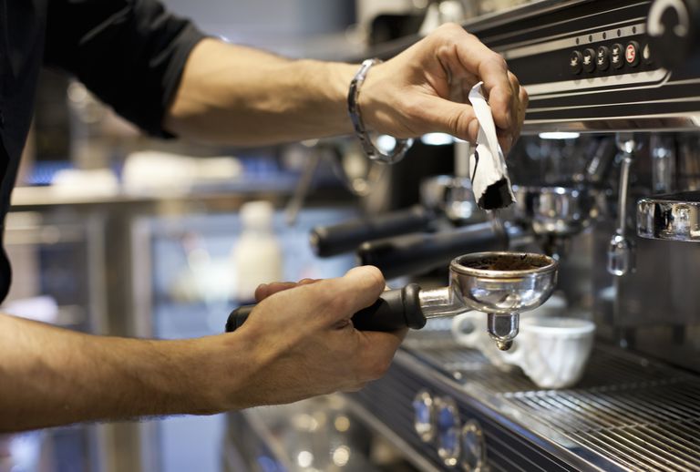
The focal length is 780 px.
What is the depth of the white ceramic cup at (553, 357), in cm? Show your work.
Opposite edges: (500, 354), (590, 354)
Real span ≈ 9.7 cm
Apparent span = 590 - 500 = 90 px
Depth = focal length · real span / apparent span = 780 · 9.7 / 90 = 84.1 cm
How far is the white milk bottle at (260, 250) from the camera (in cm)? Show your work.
Opposite edges: (242, 205), (252, 297)
Real span ≈ 20.5 cm
Apparent span = √((252 - 242)² + (297 - 205)²) = 93 px
Depth = focal length · real span / apparent span = 780 · 20.5 / 93 = 171.9 cm
